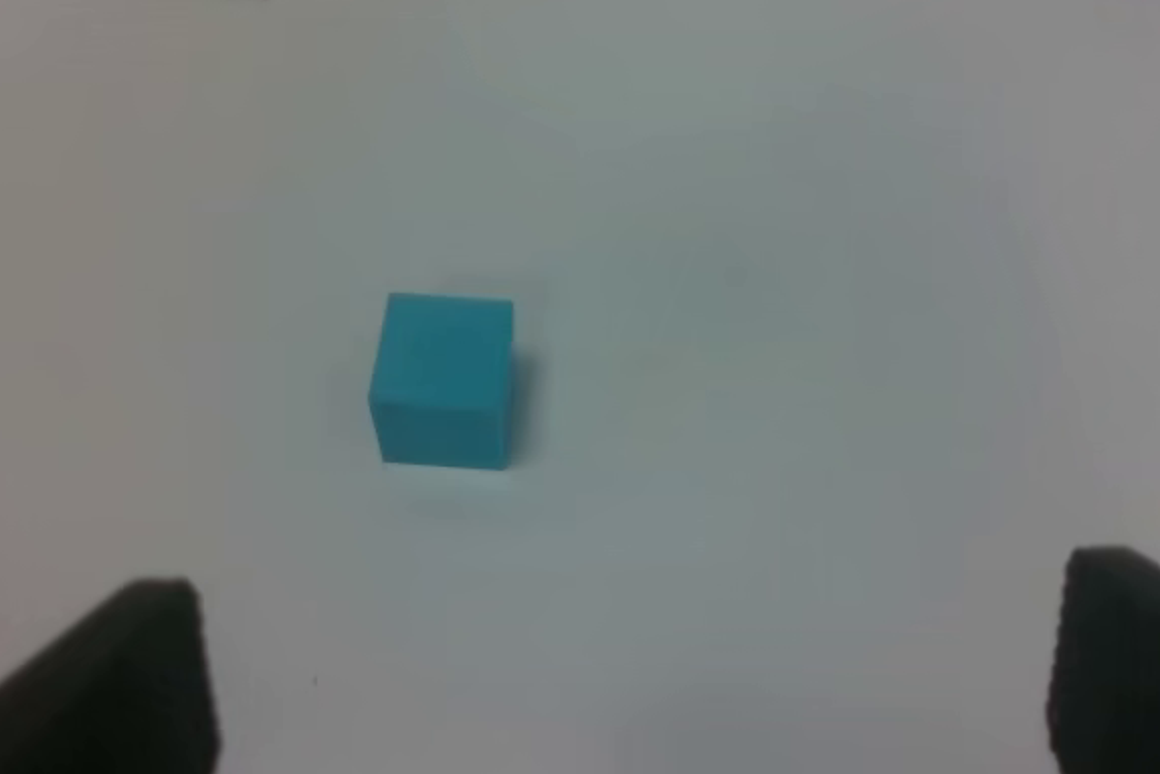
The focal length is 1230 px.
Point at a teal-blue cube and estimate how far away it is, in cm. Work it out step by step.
Location: (443, 368)
Opposite edges: (436, 463), (447, 298)
Size in the image = √((447 − 436)² + (463 − 298)²) = 165 px
True size ≈ 5.2 cm
Depth = focal length × true size ÷ size in the image = 1230 × 5.2 ÷ 165 = 38.8 cm
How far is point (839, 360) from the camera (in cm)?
42.3
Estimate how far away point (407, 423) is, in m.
0.377
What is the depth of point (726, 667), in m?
0.356
